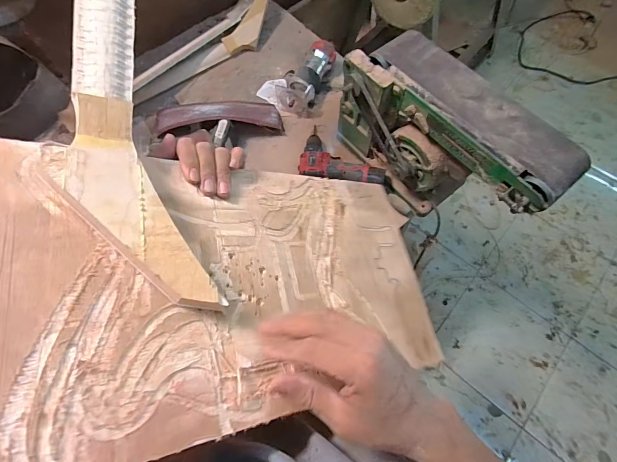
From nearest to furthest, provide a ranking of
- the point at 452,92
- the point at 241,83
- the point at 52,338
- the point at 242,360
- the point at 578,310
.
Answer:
the point at 52,338 → the point at 242,360 → the point at 452,92 → the point at 241,83 → the point at 578,310

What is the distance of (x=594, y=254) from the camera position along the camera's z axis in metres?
1.426

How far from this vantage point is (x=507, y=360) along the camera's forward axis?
1.320 metres

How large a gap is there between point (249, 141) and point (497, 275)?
1.164 meters

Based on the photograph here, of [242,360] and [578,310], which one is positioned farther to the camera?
[578,310]

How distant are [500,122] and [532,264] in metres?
1.128

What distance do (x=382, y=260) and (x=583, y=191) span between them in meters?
1.653

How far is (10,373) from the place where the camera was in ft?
0.790

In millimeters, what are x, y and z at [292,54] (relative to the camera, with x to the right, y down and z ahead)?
(-49, -525, 1011)

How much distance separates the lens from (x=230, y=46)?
0.976 meters

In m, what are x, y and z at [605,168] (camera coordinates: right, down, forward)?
(1.459, -0.309, 1.692)

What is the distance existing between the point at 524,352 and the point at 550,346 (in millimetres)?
97

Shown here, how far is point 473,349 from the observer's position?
134.1cm

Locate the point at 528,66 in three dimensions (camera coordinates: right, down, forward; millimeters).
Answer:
(1147, -862, 1774)

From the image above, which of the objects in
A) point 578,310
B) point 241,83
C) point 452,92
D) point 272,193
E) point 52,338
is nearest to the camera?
point 52,338

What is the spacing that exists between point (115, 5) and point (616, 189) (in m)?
2.007

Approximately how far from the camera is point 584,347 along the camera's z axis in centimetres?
132.1

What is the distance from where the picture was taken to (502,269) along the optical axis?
4.772 ft

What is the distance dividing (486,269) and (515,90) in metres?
1.000

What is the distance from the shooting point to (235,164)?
394 mm

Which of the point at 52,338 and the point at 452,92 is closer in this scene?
the point at 52,338

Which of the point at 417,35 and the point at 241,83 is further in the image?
the point at 241,83

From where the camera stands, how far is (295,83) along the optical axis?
872 mm
